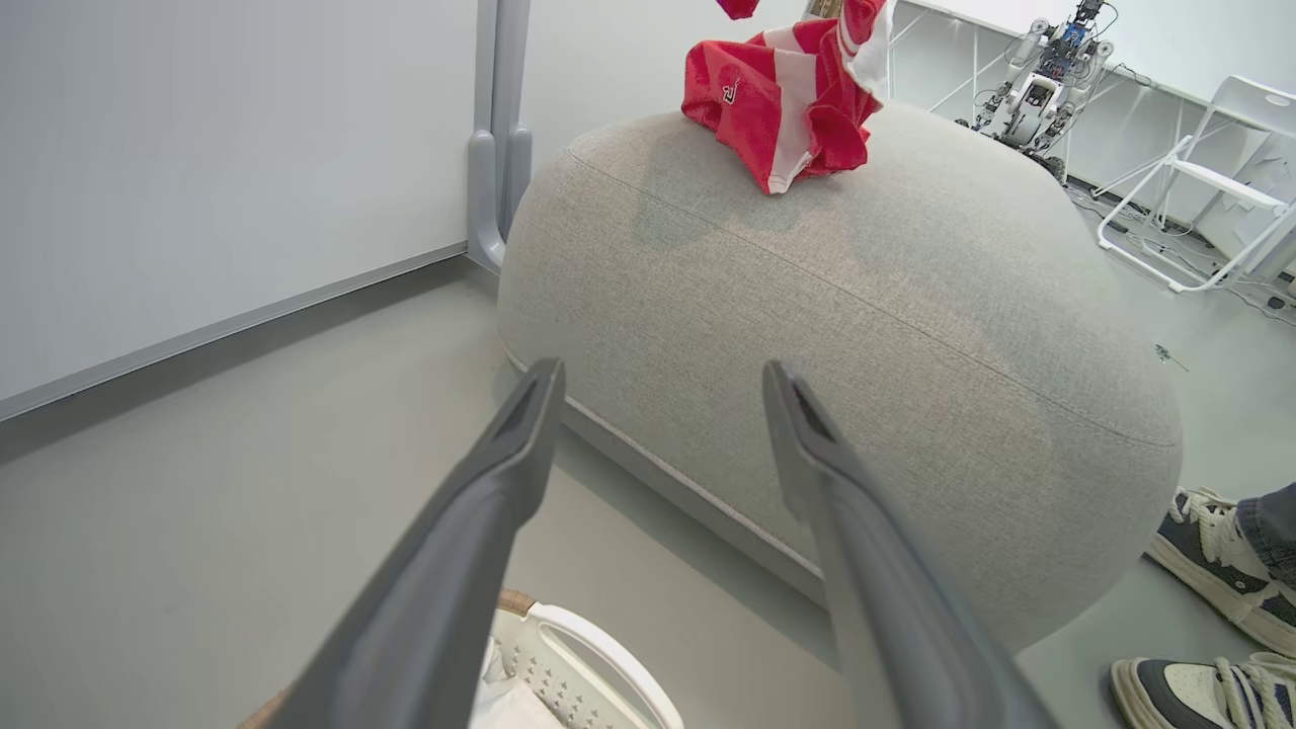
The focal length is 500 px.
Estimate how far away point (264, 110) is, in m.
0.429
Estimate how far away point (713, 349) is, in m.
0.370
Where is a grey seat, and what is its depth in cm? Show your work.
Location: (860, 334)
Edges: (574, 140), (1150, 538)
Apparent size = sqrt((1150 - 574)^2 + (538 - 140)^2) = 700 px
Physical size: about 50.8 cm
Depth = focal length * physical size / apparent size = 500 * 50.8 / 700 = 36.3 cm
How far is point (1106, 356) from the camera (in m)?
0.324
